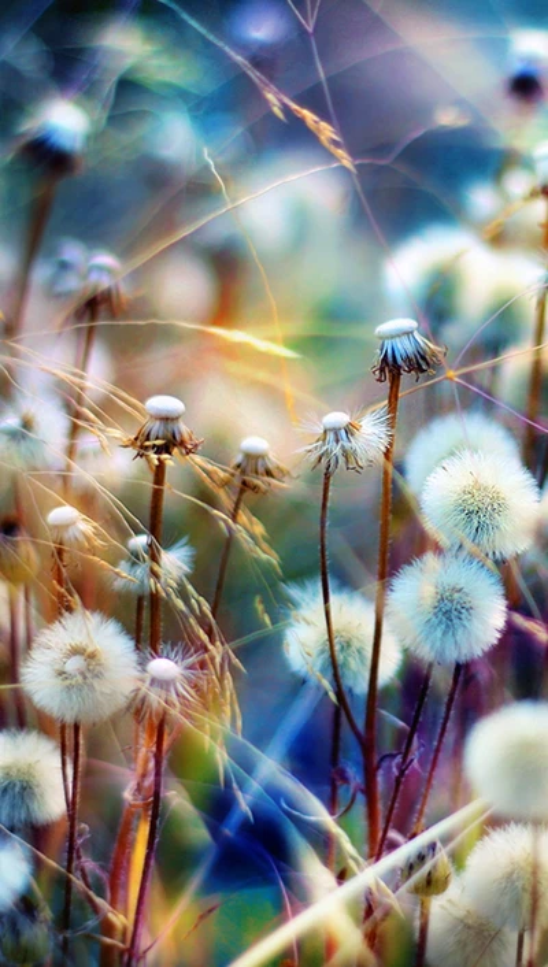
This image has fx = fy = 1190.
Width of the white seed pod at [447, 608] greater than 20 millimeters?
Yes.
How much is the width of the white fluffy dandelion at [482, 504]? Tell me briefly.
Close to 33 millimeters.
